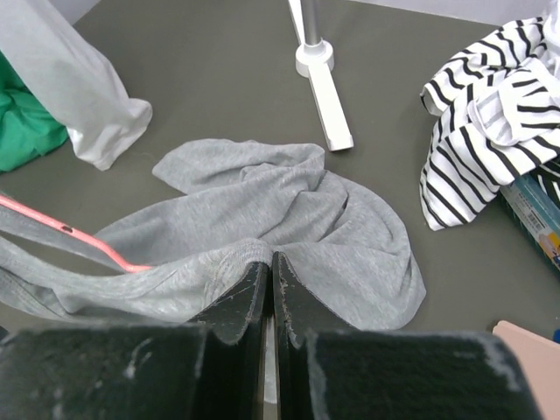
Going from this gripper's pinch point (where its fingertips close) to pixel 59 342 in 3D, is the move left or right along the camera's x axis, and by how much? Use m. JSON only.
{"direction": "left", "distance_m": 0.018}

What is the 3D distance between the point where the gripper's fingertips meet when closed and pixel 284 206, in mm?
226

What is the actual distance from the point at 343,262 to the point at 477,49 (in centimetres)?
26.6

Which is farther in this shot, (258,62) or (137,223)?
(258,62)

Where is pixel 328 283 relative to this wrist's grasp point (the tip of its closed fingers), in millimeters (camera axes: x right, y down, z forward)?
(53, 51, 196)

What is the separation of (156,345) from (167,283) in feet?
0.53

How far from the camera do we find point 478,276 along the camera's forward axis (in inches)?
14.00

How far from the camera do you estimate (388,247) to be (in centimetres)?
35.4

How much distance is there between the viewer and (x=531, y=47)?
13.83 inches

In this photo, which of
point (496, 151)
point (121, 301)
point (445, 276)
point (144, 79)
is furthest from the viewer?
point (144, 79)

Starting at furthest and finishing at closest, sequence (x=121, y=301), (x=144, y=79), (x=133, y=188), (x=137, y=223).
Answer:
(x=144, y=79), (x=133, y=188), (x=137, y=223), (x=121, y=301)

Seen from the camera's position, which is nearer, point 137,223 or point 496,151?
point 496,151

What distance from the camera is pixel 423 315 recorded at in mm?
344

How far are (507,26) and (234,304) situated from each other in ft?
1.47

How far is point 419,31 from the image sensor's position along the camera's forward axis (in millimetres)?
544

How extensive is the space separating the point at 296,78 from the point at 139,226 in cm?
32.3

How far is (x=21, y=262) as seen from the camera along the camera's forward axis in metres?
0.22

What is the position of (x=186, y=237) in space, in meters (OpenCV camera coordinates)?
(-0.107, 0.028, 0.393)

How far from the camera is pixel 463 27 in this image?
53.6cm

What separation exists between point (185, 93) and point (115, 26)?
0.27 m

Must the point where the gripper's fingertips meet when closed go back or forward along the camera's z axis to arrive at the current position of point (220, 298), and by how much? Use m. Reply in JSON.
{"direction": "back", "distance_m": 0.054}

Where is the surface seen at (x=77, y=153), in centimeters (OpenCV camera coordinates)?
(-27.4, -8.1, 46.1)

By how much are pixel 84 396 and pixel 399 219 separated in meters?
0.36

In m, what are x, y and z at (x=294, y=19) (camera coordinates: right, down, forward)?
(0.025, -0.329, 0.580)

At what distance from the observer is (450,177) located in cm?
36.6

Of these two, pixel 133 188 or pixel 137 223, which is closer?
pixel 137 223

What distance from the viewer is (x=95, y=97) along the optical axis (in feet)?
1.37
